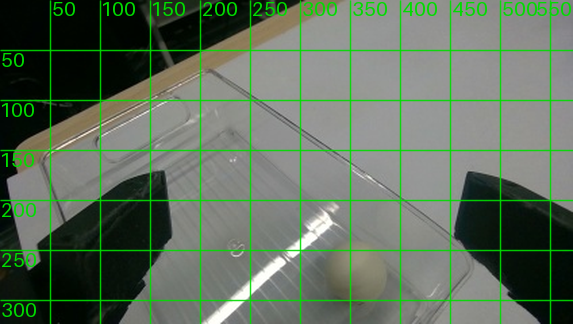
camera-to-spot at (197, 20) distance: 75.3 inches.
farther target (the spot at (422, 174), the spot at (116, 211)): The spot at (422, 174).
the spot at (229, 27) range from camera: 73.8 inches.
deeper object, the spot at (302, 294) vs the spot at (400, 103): The spot at (400, 103).
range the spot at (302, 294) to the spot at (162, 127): 9.7 inches.
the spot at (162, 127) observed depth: 13.5 inches.
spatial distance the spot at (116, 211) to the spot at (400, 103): 12.7 inches.
